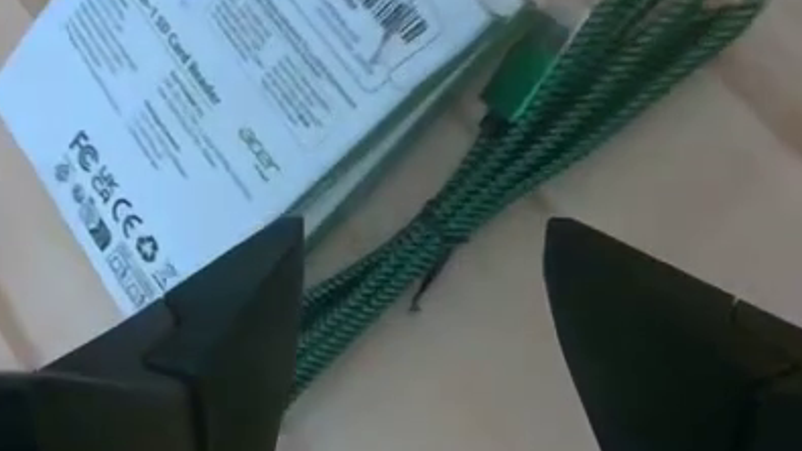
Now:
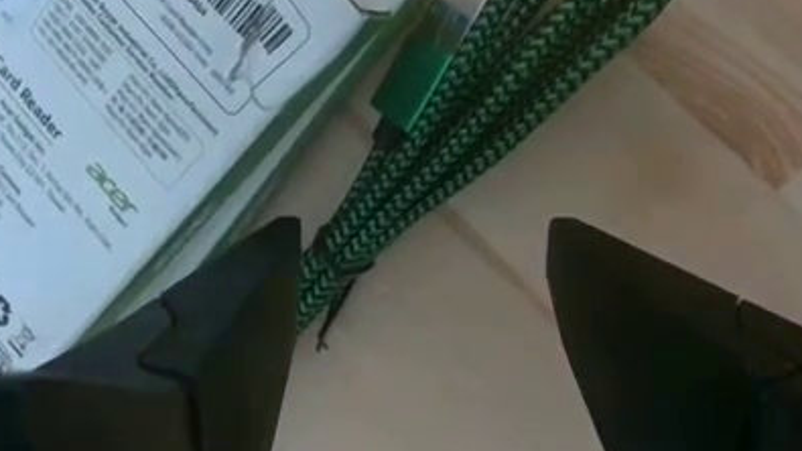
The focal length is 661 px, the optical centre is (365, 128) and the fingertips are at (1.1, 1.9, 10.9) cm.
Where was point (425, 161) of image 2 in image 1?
[528, 146]
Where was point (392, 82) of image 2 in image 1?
[500, 80]
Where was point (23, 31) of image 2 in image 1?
[197, 14]
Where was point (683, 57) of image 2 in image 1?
[761, 73]
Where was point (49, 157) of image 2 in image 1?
[207, 120]
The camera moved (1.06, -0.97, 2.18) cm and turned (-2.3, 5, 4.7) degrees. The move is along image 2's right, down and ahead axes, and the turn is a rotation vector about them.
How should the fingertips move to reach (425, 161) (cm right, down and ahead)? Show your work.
Match in image 1: (528, 146)
Lens distortion: small
Without the rotation = (528, 146) rotated by (2.3, -5, -4.7) degrees = (468, 109)
Parallax in y = 109 - 161 = -52 px
Pixels from centre = 109 - 128 = -19 px
Depth = (focal length * move down - pixels from centre * move ahead) / parallax = (661 * (-0.97) - (-19) * 2.18) / (-52) = (-641.17 - (-41.42)) / (-52) = -599.75 / (-52) = 11.5 cm
Right of the camera = (x - centre x) * depth / focal length = (425 - 365) * 11.5 / 661 = 1.0 cm
Down from the camera = (y - centre y) * depth / focal length = (161 - 128) * 11.5 / 661 = 0.6 cm
Offset = (right, down, depth) - fingertips = (1.0, 0.6, 11.5) - (1.1, 1.9, 10.9) = (-0.1, -1.3, 0.6) cm
Between the fingers? maybe
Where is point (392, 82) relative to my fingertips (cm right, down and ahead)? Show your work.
Match in image 1: (500, 80)
Lens distortion: small
Without the rotation = (500, 80) rotated by (2.3, -5, -4.7) degrees = (436, 46)
Parallax in x = 436 - 392 = 44 px
Pixels from centre = 436 - 365 = 71 px
Depth = (focal length * move right - pixels from centre * move ahead) / parallax = (661 * 1.06 - 71 * 2.18) / 44 = (700.66 - 154.78) / 44 = 545.88 / 44 = 12.4 cm
Right of the camera = (x - centre x) * depth / focal length = (392 - 365) * 12.4 / 661 = 0.5 cm
Down from the camera = (y - centre y) * depth / focal length = (82 - 128) * 12.4 / 661 = -0.9 cm
Offset = (right, down, depth) - fingertips = (0.5, -0.9, 12.4) - (1.1, 1.9, 10.9) = (-0.6, -2.8, 1.5) cm
Between the fingers? no
